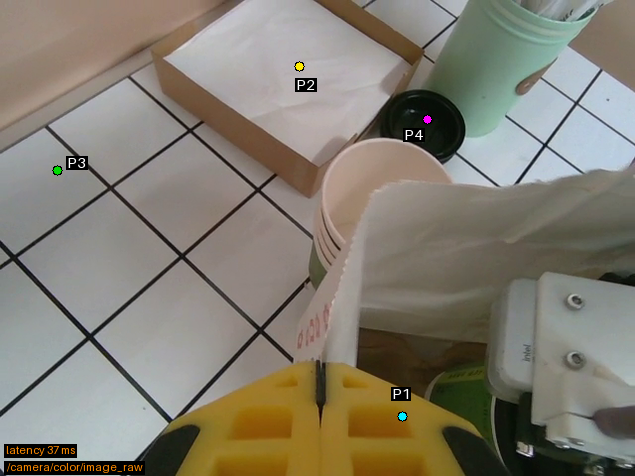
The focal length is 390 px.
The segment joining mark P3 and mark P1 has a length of 16.4 inches.
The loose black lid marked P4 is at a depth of 17.4 inches.
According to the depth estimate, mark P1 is 2.8 inches from the camera.
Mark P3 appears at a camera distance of 14.7 inches.
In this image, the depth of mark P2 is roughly 16.6 inches.
